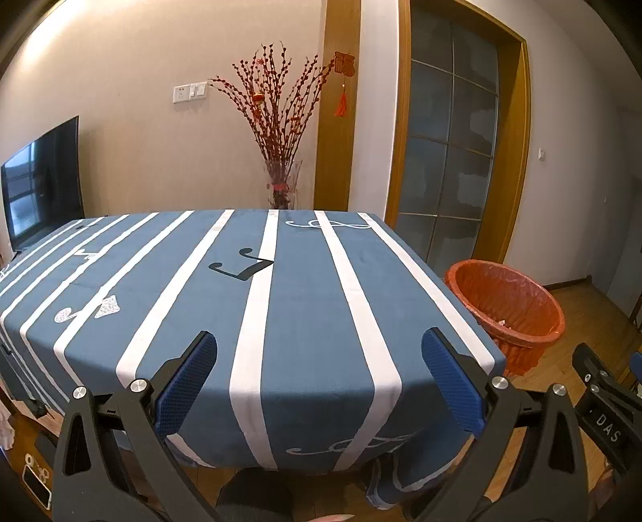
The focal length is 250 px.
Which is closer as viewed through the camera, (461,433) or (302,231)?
(461,433)

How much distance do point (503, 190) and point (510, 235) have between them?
32.4cm

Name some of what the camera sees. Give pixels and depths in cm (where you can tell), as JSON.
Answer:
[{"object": "table", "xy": [304, 313], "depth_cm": 29.6}, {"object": "television", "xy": [40, 180]}]

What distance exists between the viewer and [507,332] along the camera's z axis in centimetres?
28.0

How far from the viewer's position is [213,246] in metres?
0.452

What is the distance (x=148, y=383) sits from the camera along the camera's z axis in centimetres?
6.4

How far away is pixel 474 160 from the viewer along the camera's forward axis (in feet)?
4.569

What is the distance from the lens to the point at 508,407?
0.051 meters

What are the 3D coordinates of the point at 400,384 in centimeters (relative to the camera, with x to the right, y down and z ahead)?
(7.6, 11.7, 20.7)

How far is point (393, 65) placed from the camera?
84.8 centimetres

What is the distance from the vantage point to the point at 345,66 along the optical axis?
1.488 ft

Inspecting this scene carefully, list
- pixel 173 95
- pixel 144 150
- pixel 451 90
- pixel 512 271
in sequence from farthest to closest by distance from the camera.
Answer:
pixel 451 90 → pixel 144 150 → pixel 173 95 → pixel 512 271

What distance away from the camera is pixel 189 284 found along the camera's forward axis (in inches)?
12.84

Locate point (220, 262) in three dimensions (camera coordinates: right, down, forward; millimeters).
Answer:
(-169, 1, 397)

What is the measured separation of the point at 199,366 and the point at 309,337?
17.6 centimetres

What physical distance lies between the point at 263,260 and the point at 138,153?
1051 millimetres

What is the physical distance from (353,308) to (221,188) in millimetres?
961

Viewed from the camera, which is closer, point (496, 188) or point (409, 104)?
point (409, 104)
